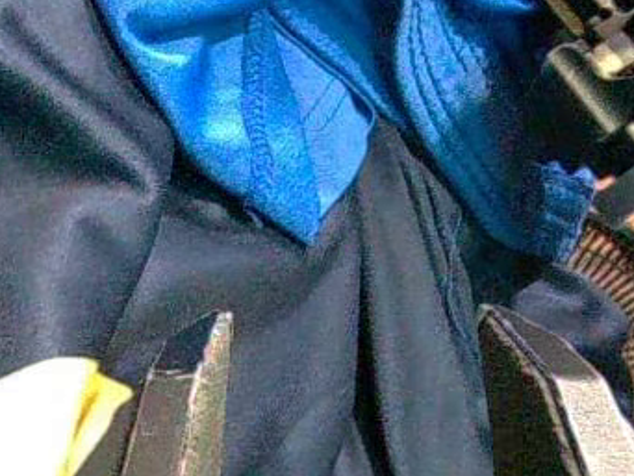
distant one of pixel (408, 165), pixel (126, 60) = pixel (408, 165)
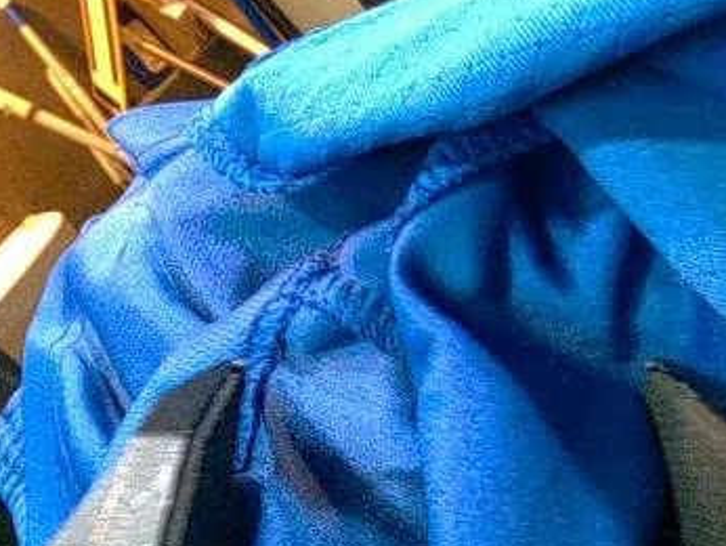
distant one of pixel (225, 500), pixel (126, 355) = pixel (126, 355)
